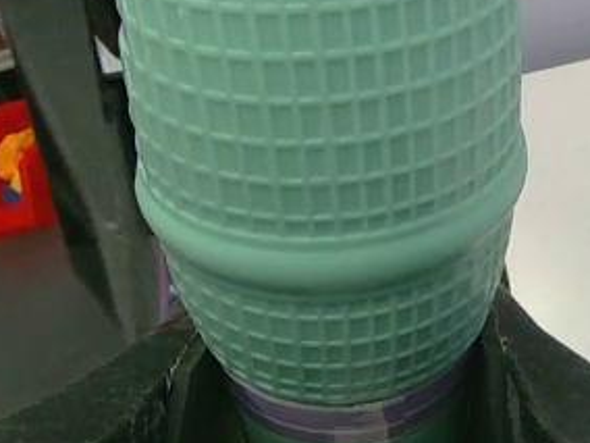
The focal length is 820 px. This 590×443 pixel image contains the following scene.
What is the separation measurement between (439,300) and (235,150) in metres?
0.028

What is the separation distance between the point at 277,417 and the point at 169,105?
0.043m

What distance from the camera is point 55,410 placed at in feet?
0.286

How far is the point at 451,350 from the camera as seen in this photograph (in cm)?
9.4

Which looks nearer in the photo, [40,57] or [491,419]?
[491,419]

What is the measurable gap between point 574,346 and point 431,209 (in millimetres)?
489

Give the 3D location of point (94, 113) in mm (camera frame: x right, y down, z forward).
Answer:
(-45, -25, 191)

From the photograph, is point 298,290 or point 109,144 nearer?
point 298,290

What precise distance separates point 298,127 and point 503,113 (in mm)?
21

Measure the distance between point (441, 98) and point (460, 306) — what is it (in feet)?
0.091

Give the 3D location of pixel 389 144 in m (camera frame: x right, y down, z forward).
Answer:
(0.008, -0.007, 0.071)

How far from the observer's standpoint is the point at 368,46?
66 mm

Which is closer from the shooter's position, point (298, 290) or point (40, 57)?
point (298, 290)

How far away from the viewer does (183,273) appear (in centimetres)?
8.7

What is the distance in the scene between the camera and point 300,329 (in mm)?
85

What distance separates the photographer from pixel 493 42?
0.072 m

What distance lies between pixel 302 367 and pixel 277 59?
0.120 feet

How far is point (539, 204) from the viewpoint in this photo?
634 millimetres

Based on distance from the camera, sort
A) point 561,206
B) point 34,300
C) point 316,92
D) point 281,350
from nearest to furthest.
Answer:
point 316,92 → point 281,350 → point 561,206 → point 34,300

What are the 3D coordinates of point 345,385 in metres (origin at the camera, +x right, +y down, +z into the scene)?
(0.006, 0.018, 0.091)

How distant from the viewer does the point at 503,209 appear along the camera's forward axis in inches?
3.23

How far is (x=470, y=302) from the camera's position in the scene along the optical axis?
0.298 feet

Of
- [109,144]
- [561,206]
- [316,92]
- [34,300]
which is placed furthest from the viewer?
[34,300]
